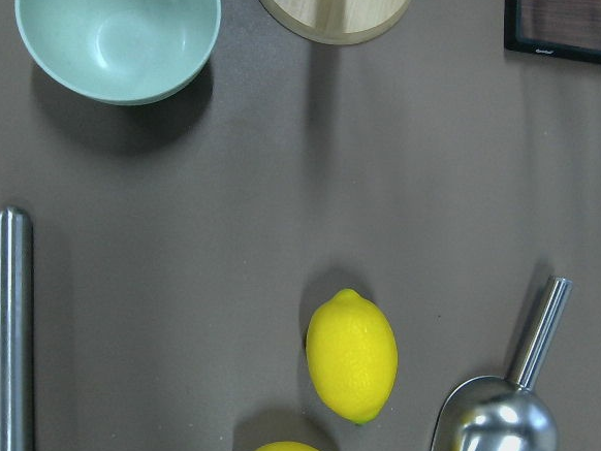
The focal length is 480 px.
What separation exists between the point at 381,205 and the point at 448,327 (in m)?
0.115

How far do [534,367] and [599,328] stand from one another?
85 mm

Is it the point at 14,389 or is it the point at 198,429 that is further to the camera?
the point at 198,429

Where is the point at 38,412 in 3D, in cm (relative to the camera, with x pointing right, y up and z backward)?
(-18.7, -13.3, -34.0)

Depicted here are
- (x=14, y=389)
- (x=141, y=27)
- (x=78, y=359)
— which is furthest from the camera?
(x=141, y=27)

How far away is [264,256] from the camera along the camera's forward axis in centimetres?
37.7

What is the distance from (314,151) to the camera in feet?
1.283

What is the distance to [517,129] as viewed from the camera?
42.5 cm

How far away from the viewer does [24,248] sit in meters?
0.332

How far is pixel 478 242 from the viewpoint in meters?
0.409

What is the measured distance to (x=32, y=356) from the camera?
337 mm

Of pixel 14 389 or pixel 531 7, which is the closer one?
pixel 14 389

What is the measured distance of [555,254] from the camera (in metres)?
0.420

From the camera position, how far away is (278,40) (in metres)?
0.395

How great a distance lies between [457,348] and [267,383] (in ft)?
0.520

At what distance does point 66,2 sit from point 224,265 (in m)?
0.228

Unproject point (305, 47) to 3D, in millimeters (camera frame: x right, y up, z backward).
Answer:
(4, 149, -398)

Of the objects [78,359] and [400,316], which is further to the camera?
[400,316]

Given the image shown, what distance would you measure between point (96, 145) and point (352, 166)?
0.203 m

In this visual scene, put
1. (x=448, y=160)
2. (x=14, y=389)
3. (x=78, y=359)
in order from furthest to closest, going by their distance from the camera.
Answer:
(x=448, y=160) > (x=78, y=359) > (x=14, y=389)

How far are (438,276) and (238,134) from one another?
0.202 m

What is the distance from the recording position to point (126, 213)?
0.362 m

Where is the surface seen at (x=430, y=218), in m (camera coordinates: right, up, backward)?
(0.109, 0.006, -0.403)
